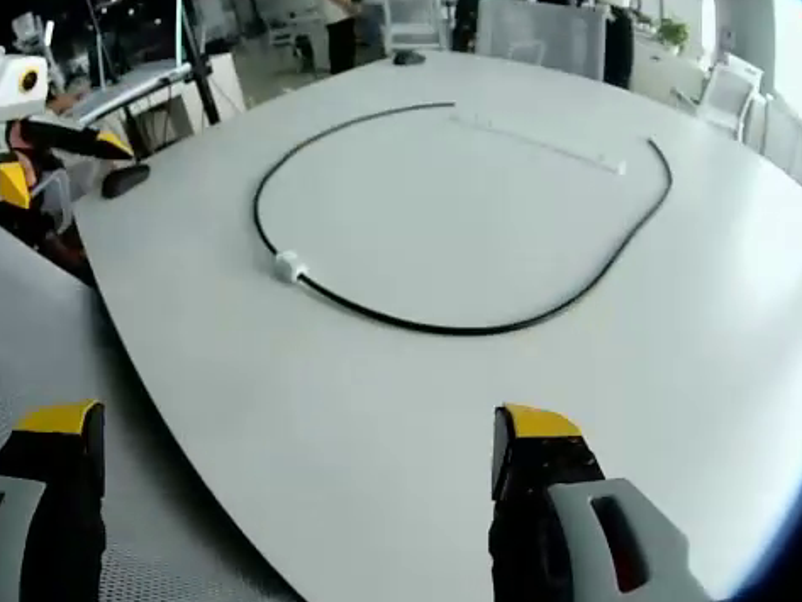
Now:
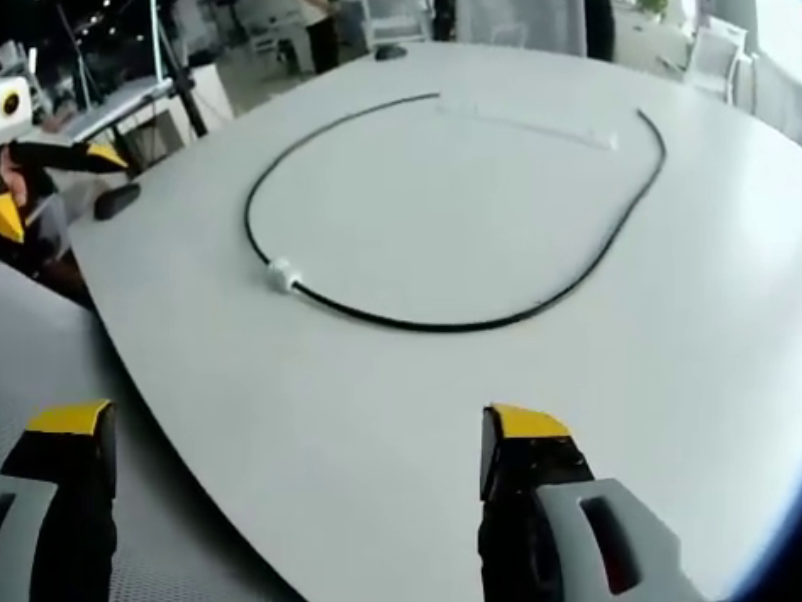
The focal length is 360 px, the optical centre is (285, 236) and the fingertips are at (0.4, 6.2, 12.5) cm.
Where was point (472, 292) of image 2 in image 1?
[474, 296]
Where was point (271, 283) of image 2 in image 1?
[277, 274]
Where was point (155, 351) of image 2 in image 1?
[155, 331]
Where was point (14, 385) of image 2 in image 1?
[11, 359]
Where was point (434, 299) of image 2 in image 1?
[437, 299]
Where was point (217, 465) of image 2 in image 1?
[213, 448]
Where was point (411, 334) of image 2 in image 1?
[414, 335]
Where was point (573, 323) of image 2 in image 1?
[573, 335]
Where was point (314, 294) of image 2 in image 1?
[320, 287]
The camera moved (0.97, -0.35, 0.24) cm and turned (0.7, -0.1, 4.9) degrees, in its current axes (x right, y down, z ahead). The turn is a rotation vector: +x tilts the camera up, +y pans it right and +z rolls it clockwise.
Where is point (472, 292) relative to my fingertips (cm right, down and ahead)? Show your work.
In image 1: (474, 296)
Lens distortion: too large to triangulate
Depth ~ 25.5 cm
Right of the camera ~ 14.7 cm
Down from the camera ~ 4.4 cm
Offset = (right, down, depth) - fingertips = (14.7, 4.4, 25.5) - (0.4, 6.2, 12.5) = (14.3, -1.8, 13.0) cm
Is that point where the fingertips would close? no
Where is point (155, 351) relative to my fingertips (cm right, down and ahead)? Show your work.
In image 1: (155, 331)
Lens distortion: small
Corrected for the turn = (155, 331) rotated by (-0.7, 0.1, -4.9) degrees = (164, 346)
Disparity in x = 164 - 155 = 9 px, too small to triangulate
Depth ~ 30.4 cm
Right of the camera ~ -12.0 cm
Down from the camera ~ 10.6 cm
Offset = (right, down, depth) - fingertips = (-12.0, 10.6, 30.4) - (0.4, 6.2, 12.5) = (-12.4, 4.4, 17.9) cm
Is that point where the fingertips would close? no
